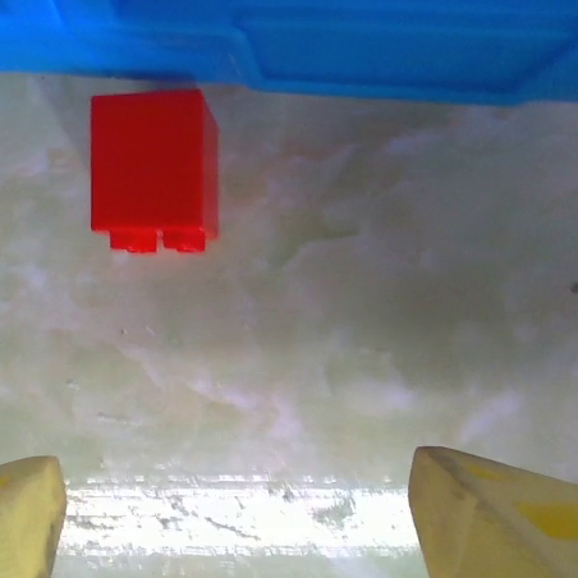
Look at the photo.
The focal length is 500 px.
Prompt: In the left-right direction, how far is the tray at x=352, y=31 from the fingers in cm? Roughly is fine. Answer in JSON. Count right as positive.
Response: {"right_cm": 3}

Prompt: Shift needed to aim at the red brick at x=154, y=165, excluding any forward motion in cm? Roughly is fine. Answer in JSON. Count right and down as positive.
Response: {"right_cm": -2, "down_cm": -4}

Prompt: What's the remaining forward stroke to the tray at x=352, y=31 in cm? Roughly is fine. Answer in JSON.
Response: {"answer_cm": 6}

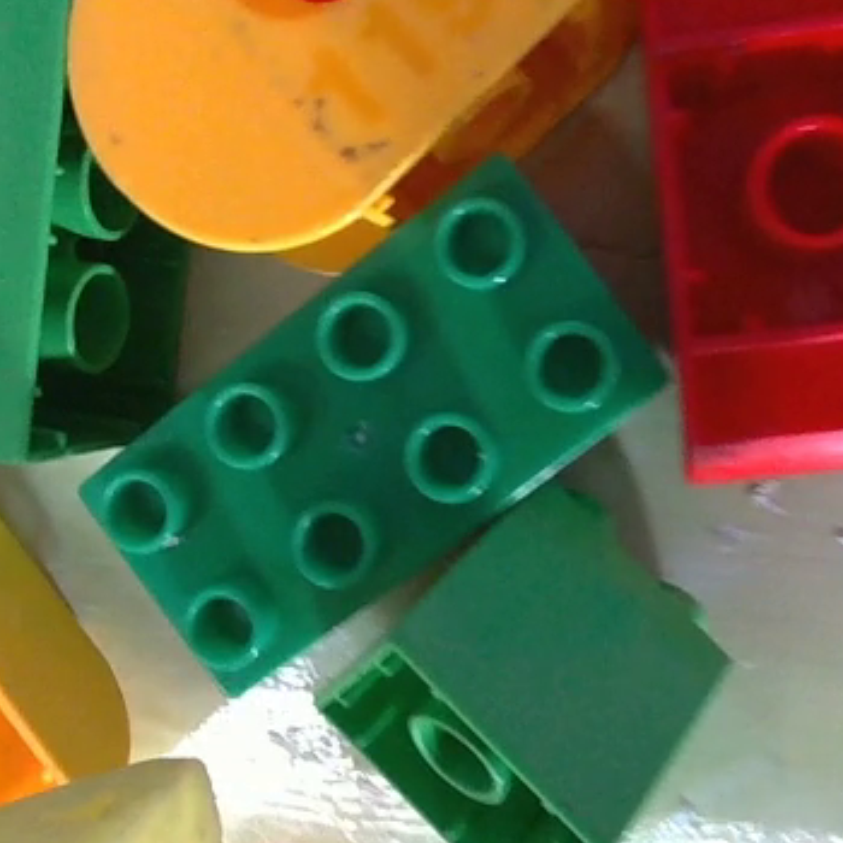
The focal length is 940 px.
Prompt: In the left-right direction, how far is the legos at x=376, y=451 from the fingers in cm? Roughly is fine. Answer in JSON. Use signs: + is right.
Response: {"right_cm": -2}

Prompt: What's the remaining forward stroke to the legos at x=376, y=451 in cm? Roughly is fine. Answer in JSON.
Response: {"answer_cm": 2}

